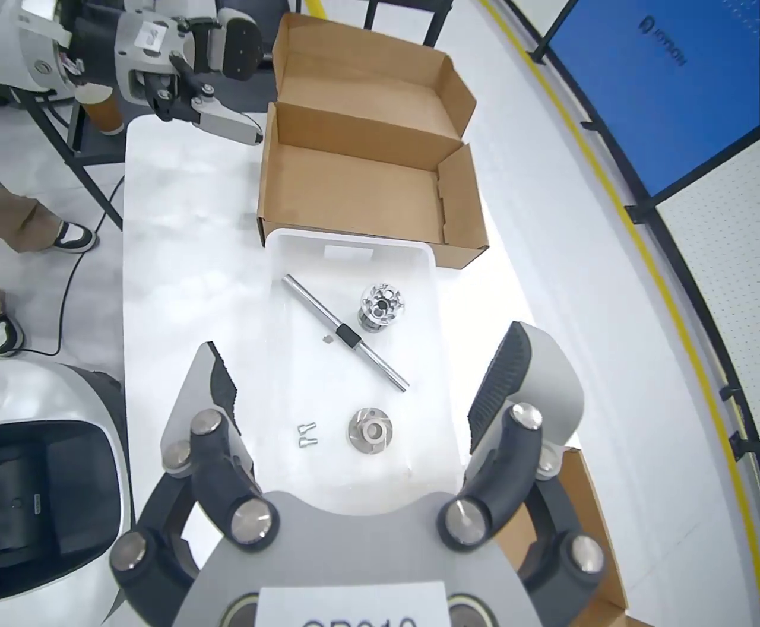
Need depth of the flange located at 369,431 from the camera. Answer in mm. 355 mm or so.
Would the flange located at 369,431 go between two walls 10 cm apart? yes
